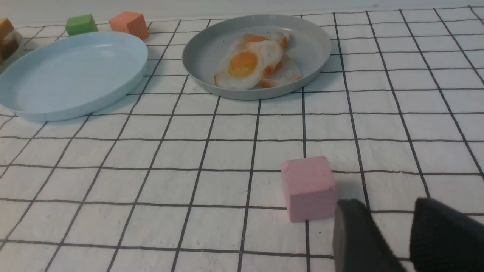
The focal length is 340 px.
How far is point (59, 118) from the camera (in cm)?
38.6
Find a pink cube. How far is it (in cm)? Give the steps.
Position in the image: (308, 187)
Endpoints: (305, 158), (313, 220)
Size in pixels = sqrt((313 - 305)^2 + (220 - 158)^2) = 63 px
Physical size ≈ 4.8 cm
Depth = focal length * physical size / size in pixels = 340 * 4.8 / 63 = 25.9 cm
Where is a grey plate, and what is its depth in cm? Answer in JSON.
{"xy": [203, 56], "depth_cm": 46.7}
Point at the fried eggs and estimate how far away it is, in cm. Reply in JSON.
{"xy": [245, 64], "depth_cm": 40.9}
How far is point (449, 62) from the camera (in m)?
0.408
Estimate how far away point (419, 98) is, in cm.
36.5
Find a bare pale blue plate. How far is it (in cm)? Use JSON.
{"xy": [75, 75], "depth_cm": 46.2}
